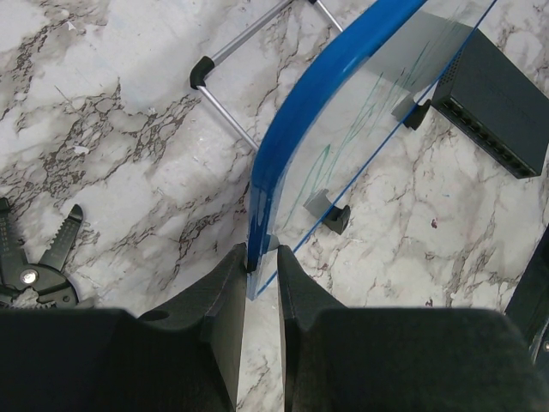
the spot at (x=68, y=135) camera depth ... 8.6in
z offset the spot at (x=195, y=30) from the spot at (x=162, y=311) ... 7.1in
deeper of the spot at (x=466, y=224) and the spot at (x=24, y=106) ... the spot at (x=466, y=224)
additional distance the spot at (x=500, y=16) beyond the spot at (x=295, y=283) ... 12.7in
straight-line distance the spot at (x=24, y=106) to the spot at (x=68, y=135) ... 1.2in
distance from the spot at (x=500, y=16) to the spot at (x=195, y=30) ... 15.7in
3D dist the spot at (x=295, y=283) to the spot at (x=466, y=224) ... 12.9in
